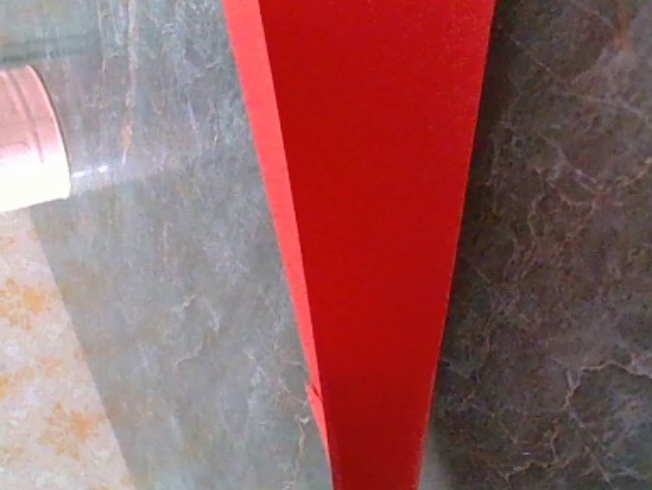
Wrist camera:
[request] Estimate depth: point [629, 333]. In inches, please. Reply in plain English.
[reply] Along the camera's viewing axis, point [629, 333] is 4.4 inches out.
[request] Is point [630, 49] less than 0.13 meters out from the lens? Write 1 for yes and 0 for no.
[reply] 1
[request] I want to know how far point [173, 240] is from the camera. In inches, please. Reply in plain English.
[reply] Point [173, 240] has a depth from the camera of 12.0 inches.
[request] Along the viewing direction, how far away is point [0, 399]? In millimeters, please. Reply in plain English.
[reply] Measured from the camera, point [0, 399] is 646 millimeters away.
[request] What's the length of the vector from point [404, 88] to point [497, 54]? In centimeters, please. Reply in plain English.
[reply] A straight line from point [404, 88] to point [497, 54] would be 1.9 centimeters long.
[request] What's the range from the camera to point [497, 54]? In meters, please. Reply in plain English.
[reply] From the viewpoint of this photo, point [497, 54] is 0.120 meters away.
